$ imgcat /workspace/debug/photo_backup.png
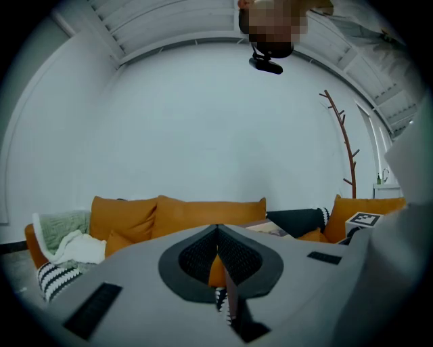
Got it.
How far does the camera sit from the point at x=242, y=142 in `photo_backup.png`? The camera sees the point at x=242, y=142 in `photo_backup.png` at a depth of 65.5 centimetres.
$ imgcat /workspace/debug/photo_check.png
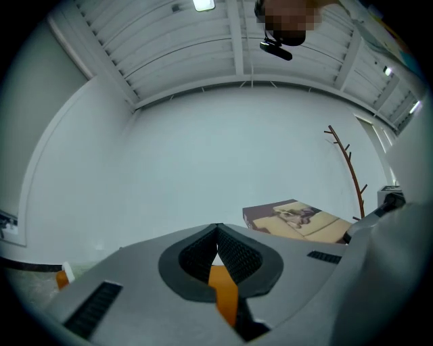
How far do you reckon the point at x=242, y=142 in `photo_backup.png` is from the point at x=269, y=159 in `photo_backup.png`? The point at x=242, y=142 in `photo_backup.png` and the point at x=269, y=159 in `photo_backup.png` sit about 21.3 centimetres from each other.
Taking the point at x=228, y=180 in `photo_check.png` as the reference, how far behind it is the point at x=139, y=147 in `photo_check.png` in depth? Along the optical axis, the point at x=139, y=147 in `photo_check.png` is offset behind the point at x=228, y=180 in `photo_check.png` by 38.0 centimetres.
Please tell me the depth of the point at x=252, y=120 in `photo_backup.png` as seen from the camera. The distance between the camera and the point at x=252, y=120 in `photo_backup.png` comes out to 67.4 centimetres.
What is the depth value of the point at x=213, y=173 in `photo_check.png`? The scene depth at the point at x=213, y=173 in `photo_check.png` is 86.1 centimetres.
